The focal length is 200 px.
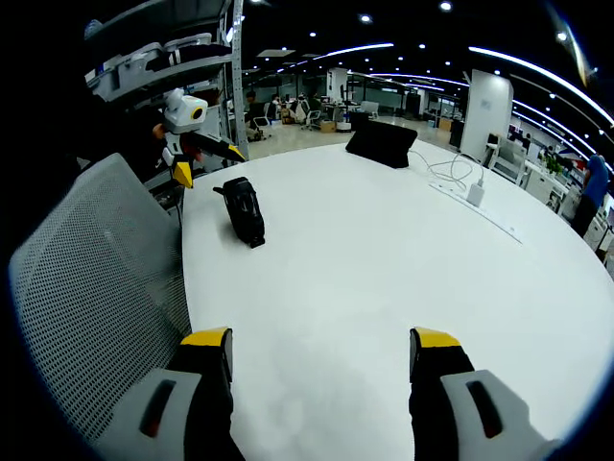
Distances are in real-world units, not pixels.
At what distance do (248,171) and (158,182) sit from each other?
28.02 inches

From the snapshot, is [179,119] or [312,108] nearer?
[179,119]

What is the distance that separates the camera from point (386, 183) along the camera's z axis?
19.00 inches

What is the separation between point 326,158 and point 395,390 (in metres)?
0.631

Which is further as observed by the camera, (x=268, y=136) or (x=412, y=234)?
(x=268, y=136)

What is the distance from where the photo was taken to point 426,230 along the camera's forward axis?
33.3 cm

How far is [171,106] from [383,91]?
21.705 ft

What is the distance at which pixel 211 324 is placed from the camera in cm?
19.9

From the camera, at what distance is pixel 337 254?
11.35 inches

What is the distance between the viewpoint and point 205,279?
0.822 ft

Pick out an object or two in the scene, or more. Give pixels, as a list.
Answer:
- mesh chair (97, 307)

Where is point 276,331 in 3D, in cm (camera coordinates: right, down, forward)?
(-4.1, 10.1, 19.8)

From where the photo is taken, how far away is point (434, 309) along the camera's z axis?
209 mm

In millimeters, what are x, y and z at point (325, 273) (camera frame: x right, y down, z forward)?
(14, 48, 263)

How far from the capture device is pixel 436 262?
0.270 meters

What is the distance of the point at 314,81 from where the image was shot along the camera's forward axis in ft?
16.152

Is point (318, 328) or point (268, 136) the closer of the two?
point (318, 328)

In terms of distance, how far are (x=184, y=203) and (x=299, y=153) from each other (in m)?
0.433
